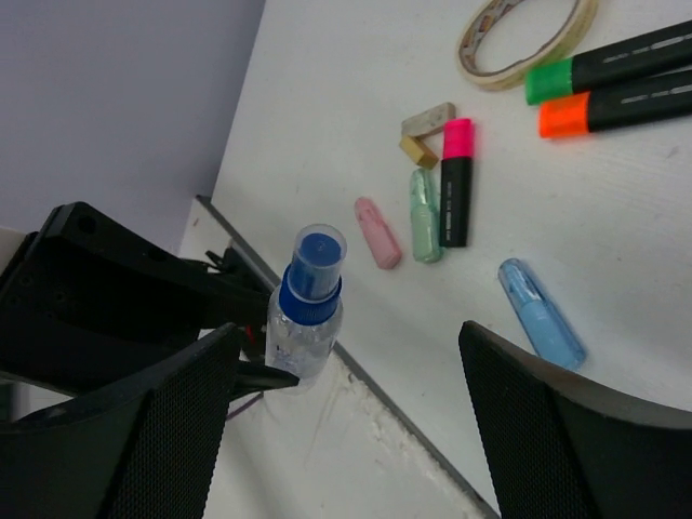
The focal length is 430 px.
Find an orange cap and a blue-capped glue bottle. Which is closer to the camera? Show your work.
Orange cap: at (563, 118), depth ≈ 27.9 cm
Blue-capped glue bottle: at (306, 313), depth ≈ 15.9 cm
Comparison: 15.9 < 27.9
Closer to the camera: blue-capped glue bottle
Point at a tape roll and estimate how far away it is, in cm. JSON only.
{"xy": [501, 80], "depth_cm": 32.2}
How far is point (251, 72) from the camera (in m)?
0.69
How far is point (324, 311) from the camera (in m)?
0.16
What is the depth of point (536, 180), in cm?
30.5
